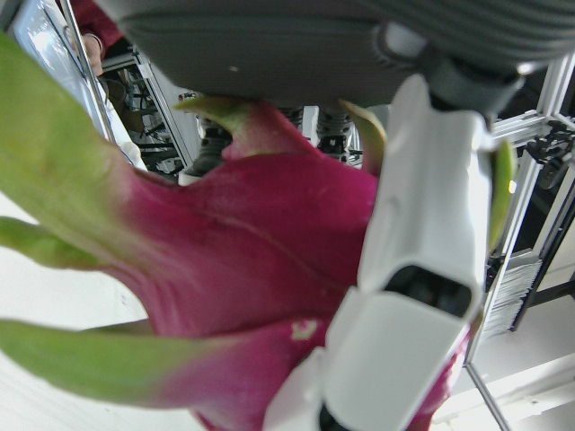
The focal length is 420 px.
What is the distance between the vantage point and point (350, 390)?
0.078 m

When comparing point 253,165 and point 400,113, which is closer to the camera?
point 400,113

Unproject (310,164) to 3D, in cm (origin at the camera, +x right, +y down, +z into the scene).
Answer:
(0.6, -1.3, 11.4)

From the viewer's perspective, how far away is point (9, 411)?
402 millimetres

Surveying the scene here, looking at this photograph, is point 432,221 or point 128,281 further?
point 128,281

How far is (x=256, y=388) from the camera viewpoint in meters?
0.101

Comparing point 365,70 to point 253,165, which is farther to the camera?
point 253,165

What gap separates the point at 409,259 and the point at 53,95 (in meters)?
0.089

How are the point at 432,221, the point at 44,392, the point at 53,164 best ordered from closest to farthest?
the point at 432,221, the point at 53,164, the point at 44,392

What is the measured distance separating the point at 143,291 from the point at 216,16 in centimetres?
7.2

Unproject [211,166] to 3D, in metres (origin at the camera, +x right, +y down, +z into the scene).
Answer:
(-0.025, -0.016, 0.136)

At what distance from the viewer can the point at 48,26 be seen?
0.766 metres

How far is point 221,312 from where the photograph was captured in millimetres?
106

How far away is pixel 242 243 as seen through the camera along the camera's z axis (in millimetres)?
106

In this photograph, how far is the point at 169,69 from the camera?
3.98 inches

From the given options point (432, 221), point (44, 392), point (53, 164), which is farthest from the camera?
point (44, 392)

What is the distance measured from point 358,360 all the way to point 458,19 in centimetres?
6.0

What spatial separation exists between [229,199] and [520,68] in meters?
0.071

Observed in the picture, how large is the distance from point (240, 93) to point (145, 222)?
42mm

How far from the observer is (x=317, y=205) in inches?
4.29

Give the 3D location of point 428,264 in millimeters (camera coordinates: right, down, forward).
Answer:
(24, 9, 71)

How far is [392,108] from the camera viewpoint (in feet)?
0.281
